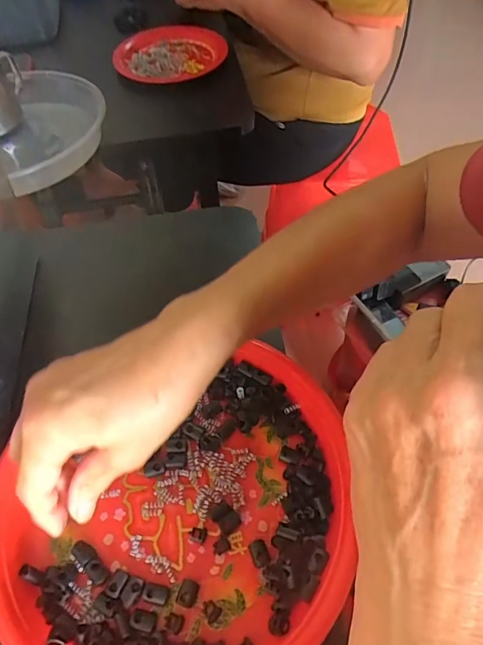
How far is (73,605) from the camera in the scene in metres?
0.276

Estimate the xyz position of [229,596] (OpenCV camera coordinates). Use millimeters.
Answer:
(-7, 170, 275)

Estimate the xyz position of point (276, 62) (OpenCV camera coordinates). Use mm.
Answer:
(59, -432, 744)

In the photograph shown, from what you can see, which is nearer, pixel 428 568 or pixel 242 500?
pixel 428 568

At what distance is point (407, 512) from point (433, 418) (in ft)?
0.103

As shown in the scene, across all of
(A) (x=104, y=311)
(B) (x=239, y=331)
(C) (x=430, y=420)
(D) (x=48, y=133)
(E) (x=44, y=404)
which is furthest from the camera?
(D) (x=48, y=133)

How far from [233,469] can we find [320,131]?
691 mm

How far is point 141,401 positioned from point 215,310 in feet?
0.203

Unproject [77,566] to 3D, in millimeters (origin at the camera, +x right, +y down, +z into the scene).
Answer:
(-105, 156, 284)

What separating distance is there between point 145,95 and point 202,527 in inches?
23.22

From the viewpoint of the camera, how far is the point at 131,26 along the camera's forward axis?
2.470 ft

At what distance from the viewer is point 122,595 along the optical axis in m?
0.272

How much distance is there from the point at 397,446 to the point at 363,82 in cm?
68.0

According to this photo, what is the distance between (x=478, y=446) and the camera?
0.397 ft

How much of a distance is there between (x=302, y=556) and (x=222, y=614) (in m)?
0.059

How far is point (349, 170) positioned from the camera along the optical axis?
0.978m

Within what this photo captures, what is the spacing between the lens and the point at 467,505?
124 mm

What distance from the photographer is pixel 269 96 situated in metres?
0.860

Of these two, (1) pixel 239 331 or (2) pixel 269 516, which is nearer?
(1) pixel 239 331

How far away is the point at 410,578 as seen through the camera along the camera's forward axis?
0.133m

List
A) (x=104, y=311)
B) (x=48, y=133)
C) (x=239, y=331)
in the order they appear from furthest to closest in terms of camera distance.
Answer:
(x=48, y=133) → (x=104, y=311) → (x=239, y=331)

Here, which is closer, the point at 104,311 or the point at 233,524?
the point at 233,524

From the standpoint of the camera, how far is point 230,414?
340 mm
